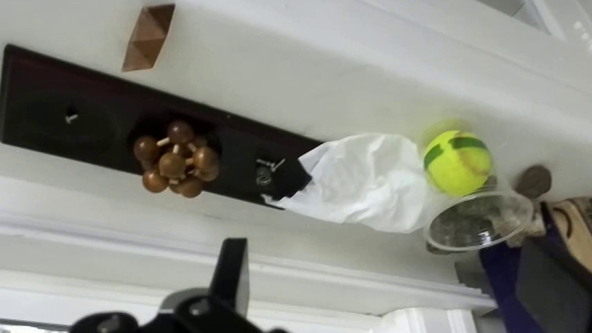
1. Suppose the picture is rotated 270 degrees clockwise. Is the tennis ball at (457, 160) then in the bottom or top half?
top
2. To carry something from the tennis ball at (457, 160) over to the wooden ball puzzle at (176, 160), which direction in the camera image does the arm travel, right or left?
left
